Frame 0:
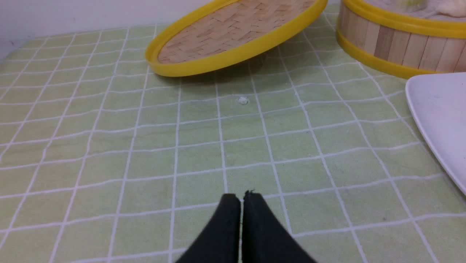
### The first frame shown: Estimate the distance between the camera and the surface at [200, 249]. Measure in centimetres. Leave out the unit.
7.9

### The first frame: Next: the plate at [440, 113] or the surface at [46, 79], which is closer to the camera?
plate at [440, 113]

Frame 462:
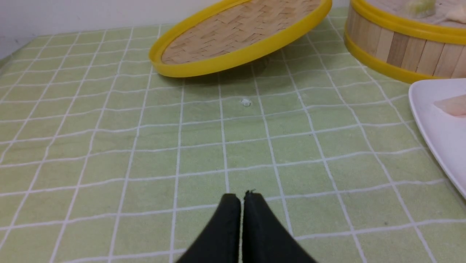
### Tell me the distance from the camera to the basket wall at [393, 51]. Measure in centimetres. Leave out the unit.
39.4

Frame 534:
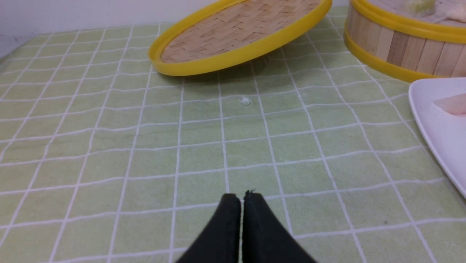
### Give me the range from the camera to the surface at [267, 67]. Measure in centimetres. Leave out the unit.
45.2

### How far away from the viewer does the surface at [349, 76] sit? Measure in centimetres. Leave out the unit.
41.9

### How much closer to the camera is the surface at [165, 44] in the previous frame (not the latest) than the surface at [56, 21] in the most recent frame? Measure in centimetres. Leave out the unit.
8.5

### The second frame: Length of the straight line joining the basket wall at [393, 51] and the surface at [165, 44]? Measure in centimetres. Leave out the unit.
32.3

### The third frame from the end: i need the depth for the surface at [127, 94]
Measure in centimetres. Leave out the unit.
43.0

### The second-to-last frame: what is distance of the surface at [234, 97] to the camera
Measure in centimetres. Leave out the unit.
40.8

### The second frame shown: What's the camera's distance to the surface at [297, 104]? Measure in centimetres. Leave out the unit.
38.6

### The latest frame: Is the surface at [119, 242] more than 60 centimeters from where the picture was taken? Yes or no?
no

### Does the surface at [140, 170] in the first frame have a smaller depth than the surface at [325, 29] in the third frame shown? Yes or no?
yes

